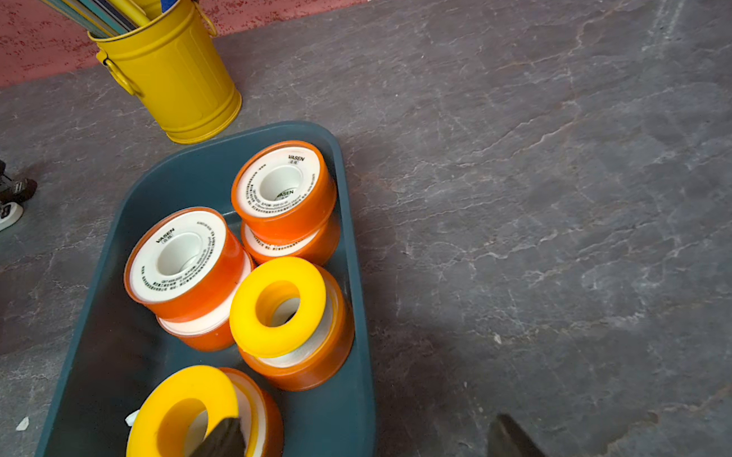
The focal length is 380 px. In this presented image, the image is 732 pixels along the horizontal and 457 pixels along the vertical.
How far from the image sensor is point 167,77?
34.6cm

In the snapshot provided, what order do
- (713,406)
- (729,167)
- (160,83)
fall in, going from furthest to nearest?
(160,83)
(729,167)
(713,406)

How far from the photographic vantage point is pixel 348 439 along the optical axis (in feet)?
0.693

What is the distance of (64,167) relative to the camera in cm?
42.9

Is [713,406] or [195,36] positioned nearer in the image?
[713,406]

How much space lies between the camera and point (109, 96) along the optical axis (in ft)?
1.646

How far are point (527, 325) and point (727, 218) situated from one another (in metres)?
0.144

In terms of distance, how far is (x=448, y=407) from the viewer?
214mm

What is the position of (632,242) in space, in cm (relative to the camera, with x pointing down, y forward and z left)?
(0.8, 24.6, -17.1)

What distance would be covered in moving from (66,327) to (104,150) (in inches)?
8.40

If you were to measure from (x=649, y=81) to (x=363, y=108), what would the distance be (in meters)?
0.247

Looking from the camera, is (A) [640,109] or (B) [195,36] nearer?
(A) [640,109]

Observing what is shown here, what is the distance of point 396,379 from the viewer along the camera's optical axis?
0.228 meters

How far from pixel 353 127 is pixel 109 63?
0.734ft

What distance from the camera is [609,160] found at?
28.4cm

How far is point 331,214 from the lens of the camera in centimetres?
27.0

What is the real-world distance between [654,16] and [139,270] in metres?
0.487

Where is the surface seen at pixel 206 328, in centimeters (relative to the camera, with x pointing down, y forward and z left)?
(5.9, 24.0, 10.2)

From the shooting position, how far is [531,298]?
0.239 m

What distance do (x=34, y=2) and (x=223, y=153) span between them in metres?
0.508

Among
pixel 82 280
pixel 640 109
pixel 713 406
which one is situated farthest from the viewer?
pixel 82 280

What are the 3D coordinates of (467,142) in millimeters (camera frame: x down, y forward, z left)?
(-68, 323, -86)

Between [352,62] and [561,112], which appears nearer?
[561,112]
